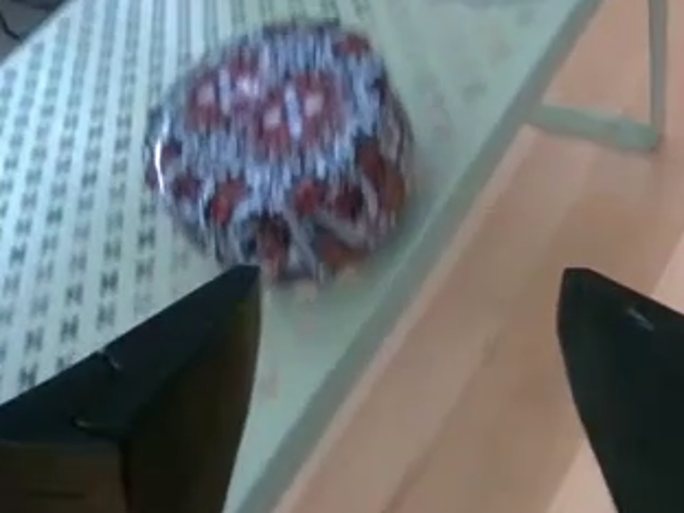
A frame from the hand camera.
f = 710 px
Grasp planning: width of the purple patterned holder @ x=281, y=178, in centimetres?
roughly 5.7 cm
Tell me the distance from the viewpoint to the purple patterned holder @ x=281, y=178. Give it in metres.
roughly 0.151 m
